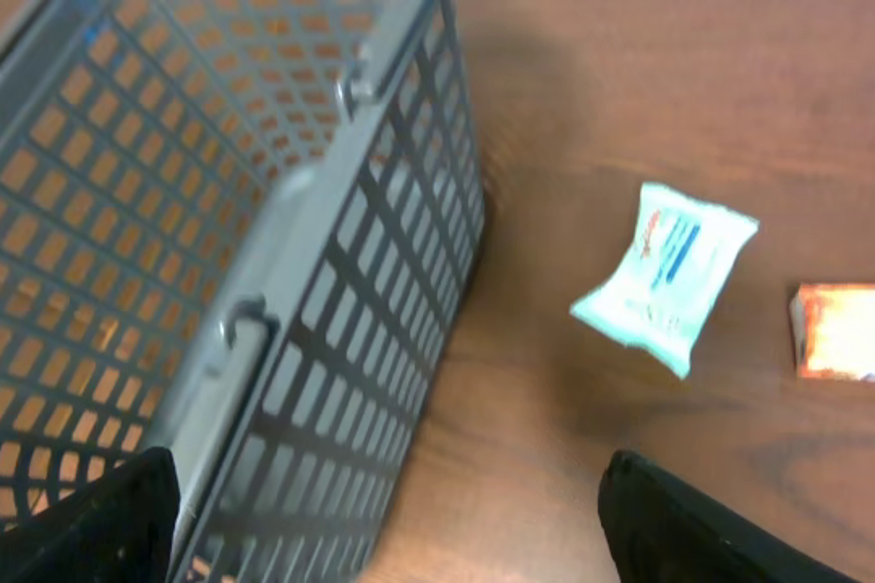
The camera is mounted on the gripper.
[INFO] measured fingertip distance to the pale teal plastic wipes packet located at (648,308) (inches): 13
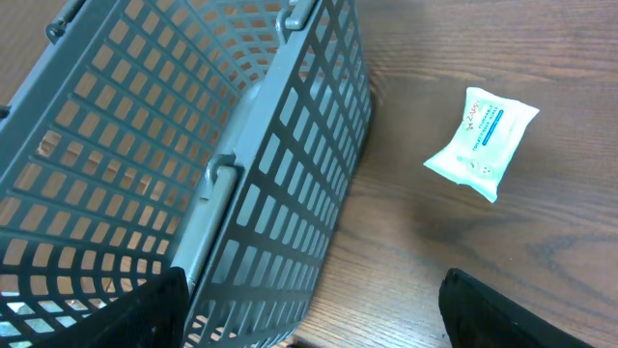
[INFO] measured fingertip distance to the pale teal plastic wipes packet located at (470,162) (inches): 13
